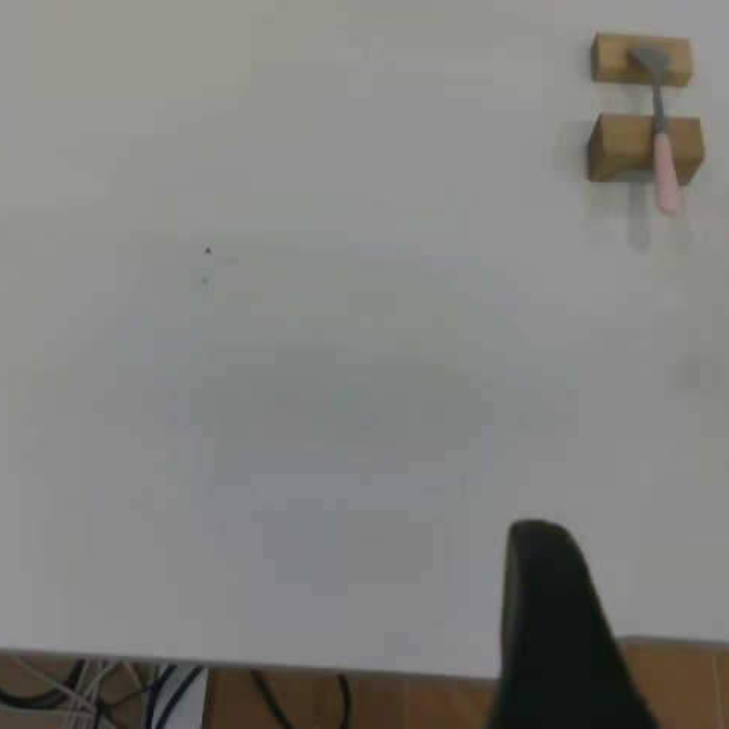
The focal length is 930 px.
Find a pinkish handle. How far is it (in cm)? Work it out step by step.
Location: (667, 183)
Edge pixels: (662, 132), (669, 214)
Apparent size = √((669 − 662)² + (214 − 132)²) = 82 px
Real size ≈ 5.1 cm
Distance from the camera = focal length × real size ÷ apparent size = 930 × 5.1 ÷ 82 = 57.8 cm
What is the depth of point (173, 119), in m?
0.590
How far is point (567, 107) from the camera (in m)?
0.604
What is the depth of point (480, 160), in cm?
58.3
